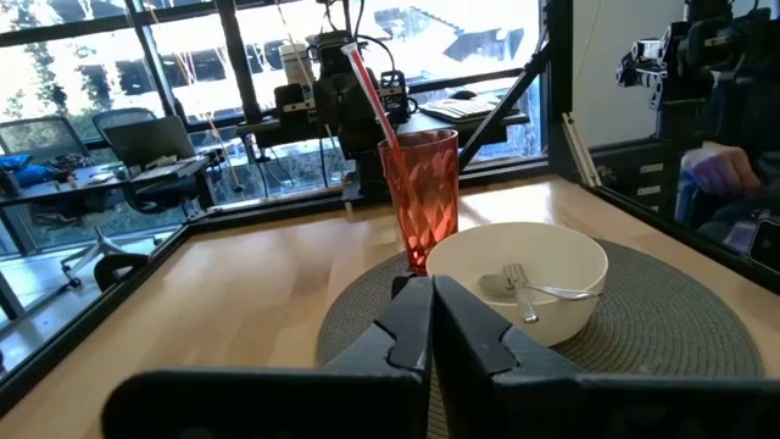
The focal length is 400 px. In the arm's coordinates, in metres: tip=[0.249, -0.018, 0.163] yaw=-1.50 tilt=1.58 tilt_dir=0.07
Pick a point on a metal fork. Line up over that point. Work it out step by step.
Metal fork: pixel (519, 289)
Where the gripper would land: below the picture
Gap right in the picture ≈ 0.087 m
Gap up in the picture ≈ 0.235 m
Picture right, in the arm's axes = (cos(yaw), sin(yaw)) = (cos(-1.50), sin(-1.50)) = (0.071, -0.997)
Picture up, in the arm's axes = (-sin(yaw), cos(yaw)) = (0.997, 0.071)
Move = gap right · picture right + gap up · picture up = 0.087 · (0.071, -0.997) + 0.235 · (0.997, 0.071) = (0.240, -0.070) m
New position = tip + move = (0.249, -0.018) + (0.240, -0.070) = (0.489, -0.088) m
Distance to move = √(0.240² + (-0.070)²) = 0.250 m
Lined up to begin with (within 0.02 m)? 0.250 ≥ 0.02, so no
